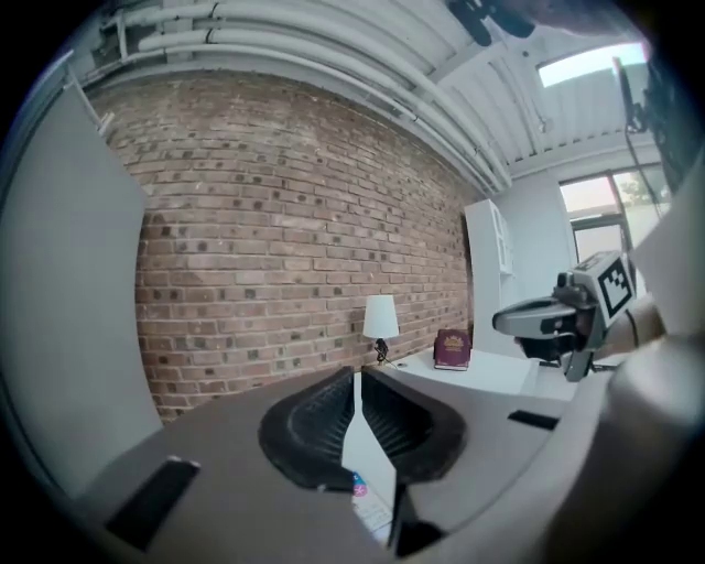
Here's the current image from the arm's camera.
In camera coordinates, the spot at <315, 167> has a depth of 28.1 inches.
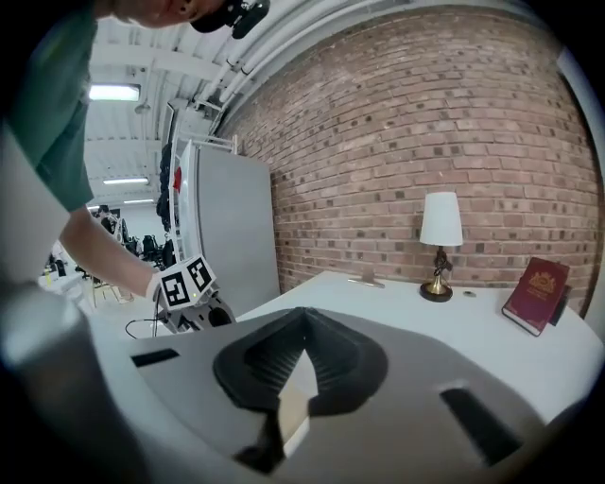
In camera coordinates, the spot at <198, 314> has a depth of 7.7 inches.
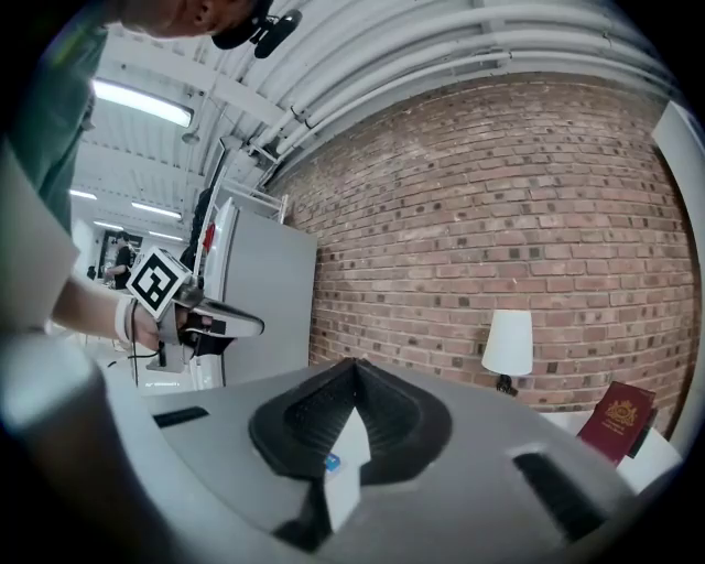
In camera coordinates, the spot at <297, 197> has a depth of 56.4 inches.
